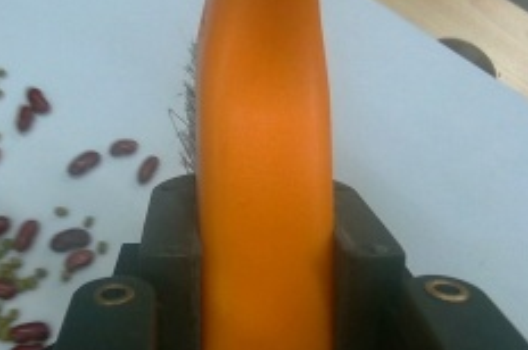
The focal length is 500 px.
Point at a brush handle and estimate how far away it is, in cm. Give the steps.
Position in the image: (265, 203)
Endpoints: (201, 222), (331, 222)
Size in pixels = 331 − 201 = 130 px
True size ≈ 2.1 cm
Distance from the camera = focal length × true size / size in pixels = 500 × 2.1 / 130 = 8.1 cm
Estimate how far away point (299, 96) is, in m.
0.078
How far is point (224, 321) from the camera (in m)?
0.079
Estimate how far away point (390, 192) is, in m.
0.256
